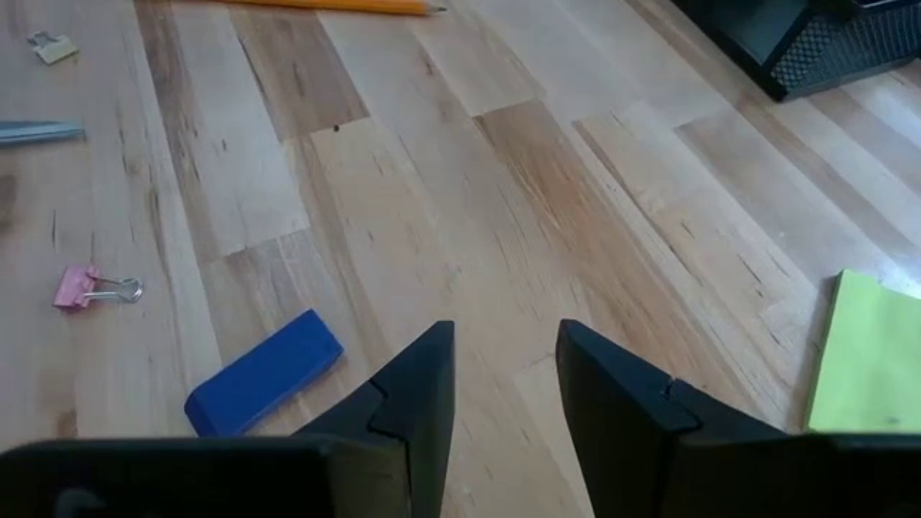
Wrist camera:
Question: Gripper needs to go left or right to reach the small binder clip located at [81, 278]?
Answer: Left

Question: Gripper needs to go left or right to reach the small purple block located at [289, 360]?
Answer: Left

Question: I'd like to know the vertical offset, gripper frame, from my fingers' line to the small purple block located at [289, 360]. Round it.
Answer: Down 1 inch

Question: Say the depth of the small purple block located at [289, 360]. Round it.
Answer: 6 inches

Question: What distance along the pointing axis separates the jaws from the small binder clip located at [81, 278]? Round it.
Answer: 2 inches

